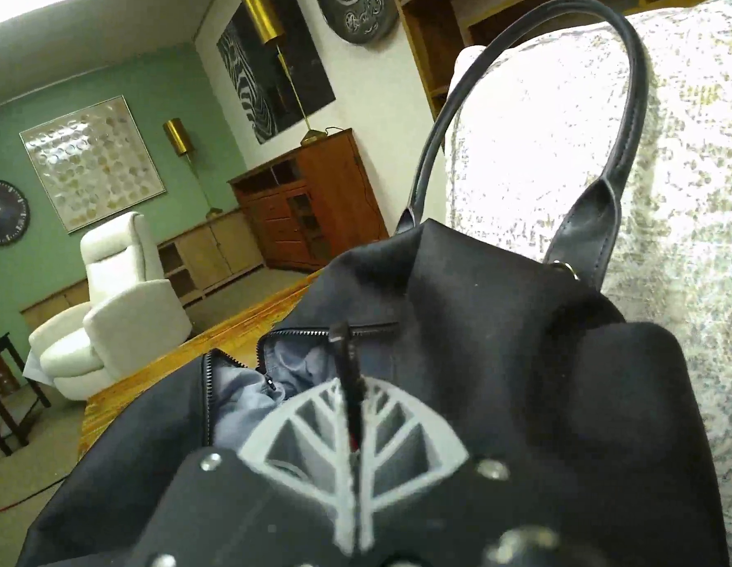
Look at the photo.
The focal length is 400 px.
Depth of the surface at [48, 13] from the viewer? approximately 215.6 centimeters
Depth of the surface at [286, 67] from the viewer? approximately 270.2 centimeters
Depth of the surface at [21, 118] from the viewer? approximately 306.9 centimeters
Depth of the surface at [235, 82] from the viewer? approximately 346.8 centimeters
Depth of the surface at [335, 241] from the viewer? approximately 287.2 centimeters
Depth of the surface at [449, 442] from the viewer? approximately 8.4 centimeters
